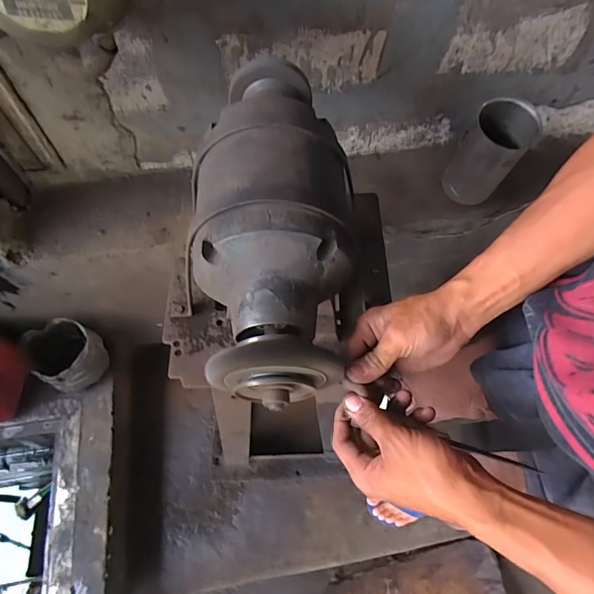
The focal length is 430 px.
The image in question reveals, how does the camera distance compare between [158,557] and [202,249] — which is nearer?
[202,249]

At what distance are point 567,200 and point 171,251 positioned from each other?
2.567 feet

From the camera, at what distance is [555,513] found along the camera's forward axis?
311mm

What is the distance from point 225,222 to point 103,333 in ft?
3.35

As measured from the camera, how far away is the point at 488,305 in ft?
1.26

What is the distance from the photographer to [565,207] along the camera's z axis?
353 millimetres

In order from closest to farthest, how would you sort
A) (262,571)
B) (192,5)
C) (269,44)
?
1. (192,5)
2. (269,44)
3. (262,571)

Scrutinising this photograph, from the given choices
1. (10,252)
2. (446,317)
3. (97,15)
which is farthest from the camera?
(10,252)

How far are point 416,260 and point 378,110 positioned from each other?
0.41m

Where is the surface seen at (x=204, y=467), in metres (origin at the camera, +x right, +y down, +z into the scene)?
(-0.265, 0.486, 1.221)

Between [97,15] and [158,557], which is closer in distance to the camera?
[97,15]

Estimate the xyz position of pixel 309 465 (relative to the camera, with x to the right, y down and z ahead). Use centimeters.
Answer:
(3.5, 48.2, 121.9)

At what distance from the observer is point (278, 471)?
1.22 metres

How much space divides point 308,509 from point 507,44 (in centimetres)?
119.1

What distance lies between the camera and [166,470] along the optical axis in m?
1.23

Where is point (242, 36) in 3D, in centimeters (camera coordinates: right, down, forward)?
(-9.6, -45.4, 74.6)

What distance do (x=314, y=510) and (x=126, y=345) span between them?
723 millimetres

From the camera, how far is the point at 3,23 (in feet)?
1.47

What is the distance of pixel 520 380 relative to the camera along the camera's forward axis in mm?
422

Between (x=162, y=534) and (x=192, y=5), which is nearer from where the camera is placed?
(x=192, y=5)

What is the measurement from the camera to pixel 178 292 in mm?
596

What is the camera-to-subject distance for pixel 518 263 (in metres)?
0.37

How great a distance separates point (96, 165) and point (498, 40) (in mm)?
855
